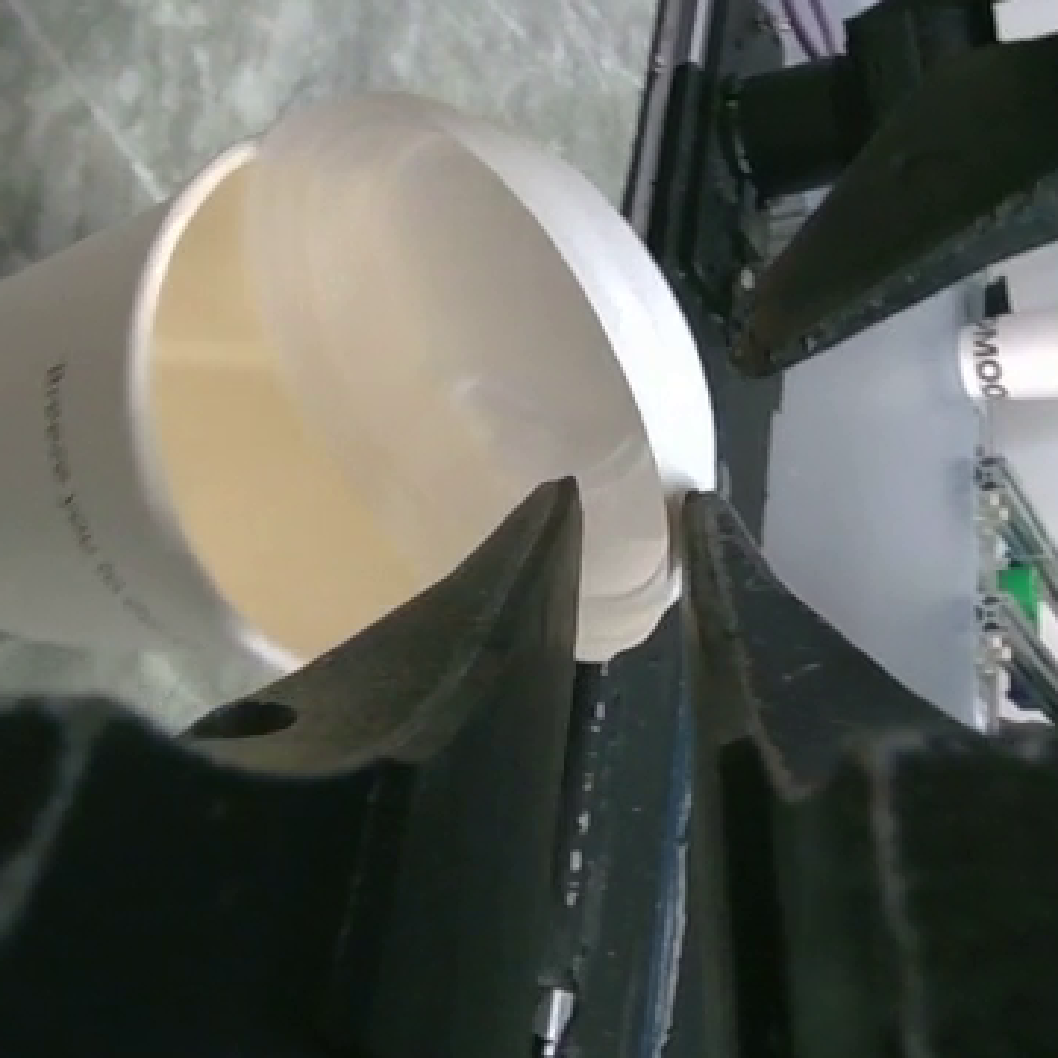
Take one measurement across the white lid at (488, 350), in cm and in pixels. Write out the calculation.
Physical size ≈ 8.2 cm
Endpoints: (321, 105), (664, 608)
Apparent size = sqrt((664 - 321)^2 + (608 - 105)^2) = 609 px
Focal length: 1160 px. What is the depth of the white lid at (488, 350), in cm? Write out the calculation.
Distance = focal length * physical size / apparent size = 1160 * 8.2 / 609 = 15.6 cm
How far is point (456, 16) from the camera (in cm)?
40.0
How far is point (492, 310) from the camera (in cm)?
15.2
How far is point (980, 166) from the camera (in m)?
0.176
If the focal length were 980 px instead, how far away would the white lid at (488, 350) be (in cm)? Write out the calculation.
Distance = focal length * physical size / apparent size = 980 * 8.2 / 609 = 13.2 cm
